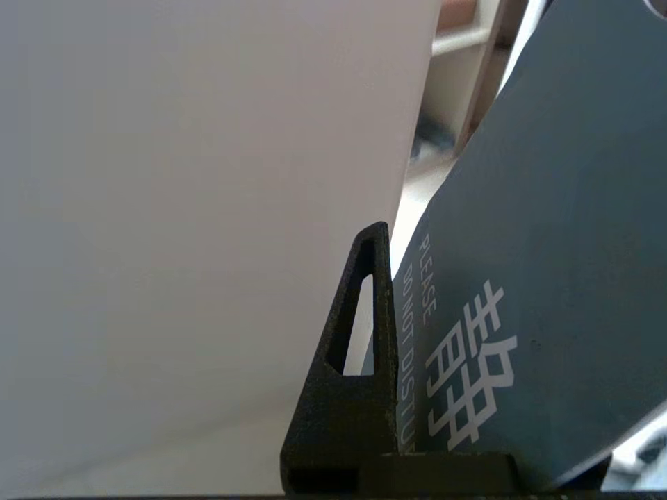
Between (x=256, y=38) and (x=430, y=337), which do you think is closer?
(x=430, y=337)

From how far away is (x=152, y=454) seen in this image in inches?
33.91

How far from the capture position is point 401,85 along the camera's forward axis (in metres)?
0.44

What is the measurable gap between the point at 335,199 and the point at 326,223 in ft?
0.12

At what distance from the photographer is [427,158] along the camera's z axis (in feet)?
4.58

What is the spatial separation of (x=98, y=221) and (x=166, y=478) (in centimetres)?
59.2

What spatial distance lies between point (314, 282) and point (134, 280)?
0.22 meters

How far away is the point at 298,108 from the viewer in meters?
0.42

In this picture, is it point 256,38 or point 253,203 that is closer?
point 256,38

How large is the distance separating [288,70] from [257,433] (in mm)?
726

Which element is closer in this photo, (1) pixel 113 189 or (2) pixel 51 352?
(1) pixel 113 189

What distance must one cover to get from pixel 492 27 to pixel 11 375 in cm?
124.4

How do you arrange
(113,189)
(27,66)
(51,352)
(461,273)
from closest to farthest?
(461,273) < (27,66) < (113,189) < (51,352)

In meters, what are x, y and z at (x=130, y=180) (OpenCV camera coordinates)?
(-0.185, -0.063, 0.429)

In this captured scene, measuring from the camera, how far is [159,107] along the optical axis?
387 mm

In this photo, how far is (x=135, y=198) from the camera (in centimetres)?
44.5

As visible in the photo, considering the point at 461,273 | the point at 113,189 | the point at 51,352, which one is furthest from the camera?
the point at 51,352

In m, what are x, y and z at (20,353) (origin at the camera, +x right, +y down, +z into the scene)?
(-0.365, 0.121, 0.553)

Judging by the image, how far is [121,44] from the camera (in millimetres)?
345

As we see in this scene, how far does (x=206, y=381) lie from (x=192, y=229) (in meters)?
0.34

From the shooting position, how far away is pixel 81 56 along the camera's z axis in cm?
34.4

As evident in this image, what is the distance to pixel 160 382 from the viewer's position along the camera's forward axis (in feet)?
2.28

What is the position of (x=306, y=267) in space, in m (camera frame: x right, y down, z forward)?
(-0.037, 0.023, 0.600)
